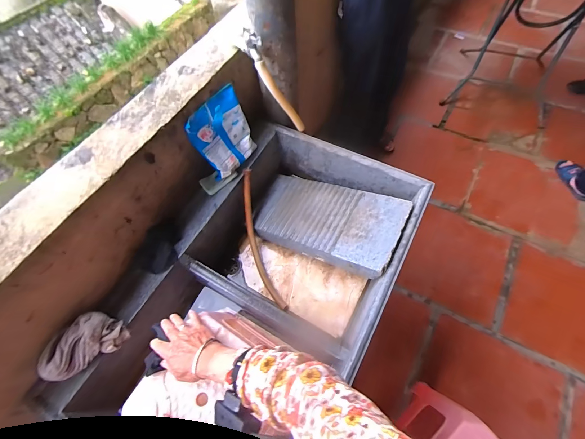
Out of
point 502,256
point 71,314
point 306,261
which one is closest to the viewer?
point 71,314

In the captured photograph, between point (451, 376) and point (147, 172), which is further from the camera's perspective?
point (451, 376)

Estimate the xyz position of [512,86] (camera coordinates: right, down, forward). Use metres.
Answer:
(1.627, -0.983, 2.083)

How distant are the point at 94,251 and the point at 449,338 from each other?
1.52 meters

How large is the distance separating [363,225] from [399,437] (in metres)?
0.54

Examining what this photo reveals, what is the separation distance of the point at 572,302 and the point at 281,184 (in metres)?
1.72

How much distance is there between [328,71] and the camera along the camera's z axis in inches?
49.78

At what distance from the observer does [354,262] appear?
0.70 metres

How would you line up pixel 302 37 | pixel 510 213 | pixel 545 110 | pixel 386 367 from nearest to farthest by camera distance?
1. pixel 302 37
2. pixel 386 367
3. pixel 510 213
4. pixel 545 110

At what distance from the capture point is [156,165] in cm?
64.4

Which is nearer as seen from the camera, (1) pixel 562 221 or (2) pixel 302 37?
(2) pixel 302 37

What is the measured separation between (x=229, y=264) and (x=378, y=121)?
44.76 inches

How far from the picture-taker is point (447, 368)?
1.37 meters

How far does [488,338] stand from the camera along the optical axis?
1.36 m

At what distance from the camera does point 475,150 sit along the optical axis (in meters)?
1.82

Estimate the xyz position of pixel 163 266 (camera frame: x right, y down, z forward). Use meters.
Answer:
(-0.317, 0.114, 0.691)

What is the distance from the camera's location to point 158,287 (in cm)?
69.9

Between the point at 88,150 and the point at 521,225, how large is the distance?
2120 millimetres

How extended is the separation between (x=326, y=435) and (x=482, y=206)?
1876mm

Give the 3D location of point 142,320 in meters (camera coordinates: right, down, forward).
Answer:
(-0.376, 0.252, 0.705)

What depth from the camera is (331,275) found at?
0.86 m

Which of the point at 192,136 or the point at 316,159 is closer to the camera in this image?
the point at 192,136

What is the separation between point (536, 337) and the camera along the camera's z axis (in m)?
1.51
